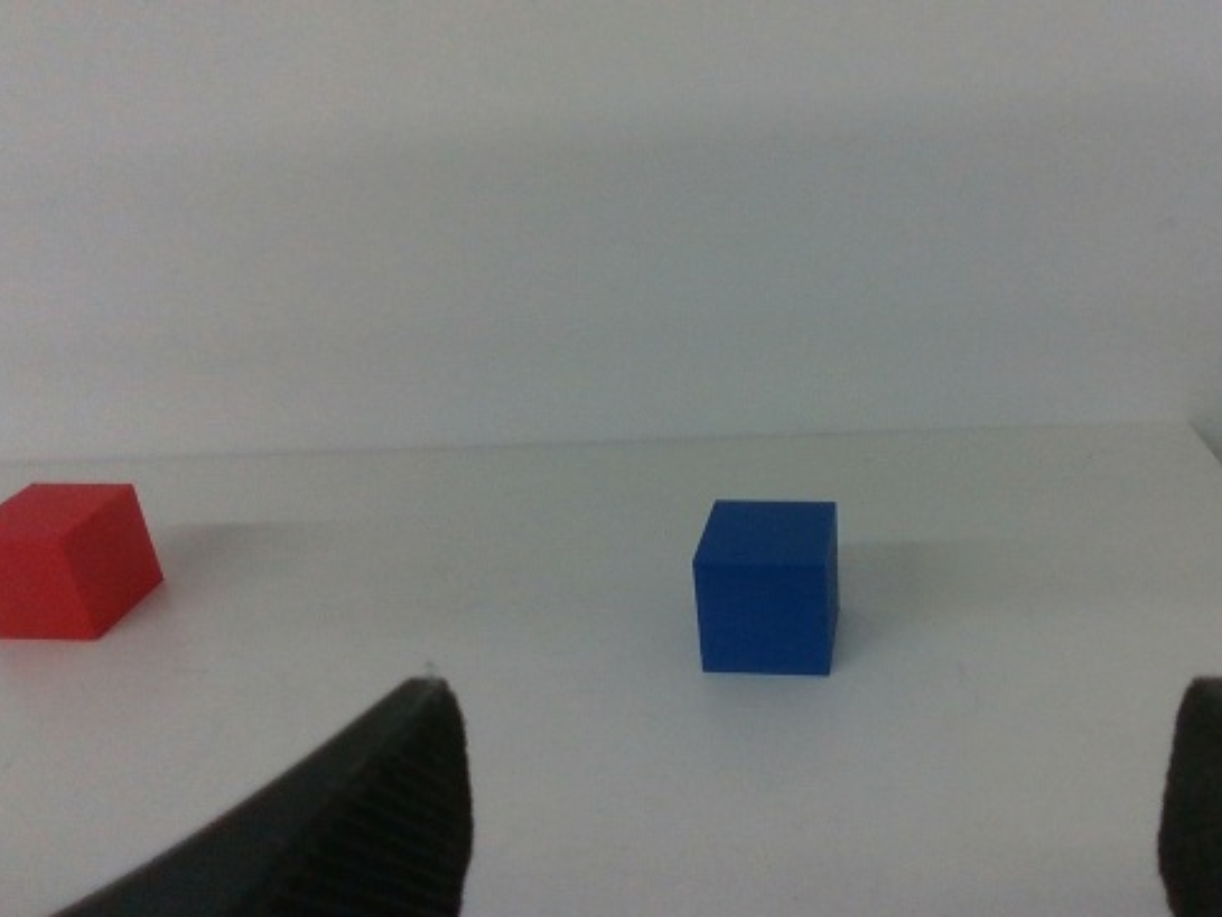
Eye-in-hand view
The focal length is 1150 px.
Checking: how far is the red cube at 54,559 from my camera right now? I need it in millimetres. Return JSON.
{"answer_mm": 486}
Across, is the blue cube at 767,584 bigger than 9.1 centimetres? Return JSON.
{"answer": false}
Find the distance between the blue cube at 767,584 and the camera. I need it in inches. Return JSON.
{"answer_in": 16.8}
